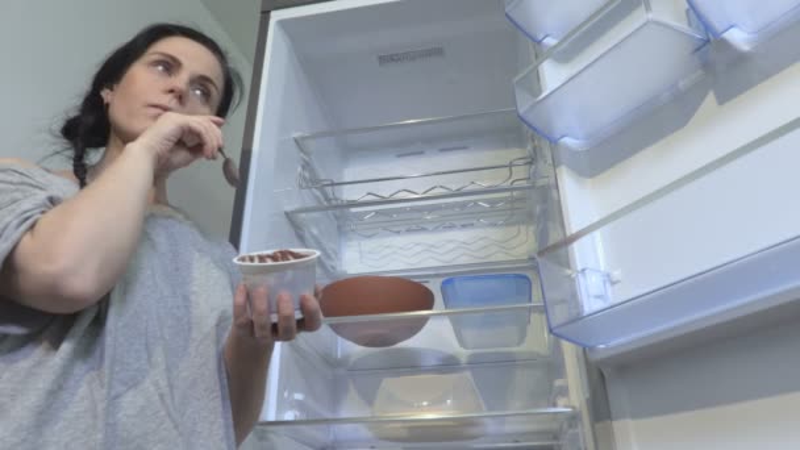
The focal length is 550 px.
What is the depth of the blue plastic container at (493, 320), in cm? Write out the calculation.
Edge pixels: (442, 300), (531, 300)
Actual size ≈ 15.5 cm
Size in the image = 531 - 442 = 89 px
Depth = focal length × actual size / size in the image = 550 × 15.5 / 89 = 95.8 cm
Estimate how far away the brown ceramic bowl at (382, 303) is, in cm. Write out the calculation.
Edge pixels: (320, 305), (434, 305)
Actual size ≈ 19.3 cm
Size in the image = 434 - 320 = 114 px
Depth = focal length × actual size / size in the image = 550 × 19.3 / 114 = 93.1 cm
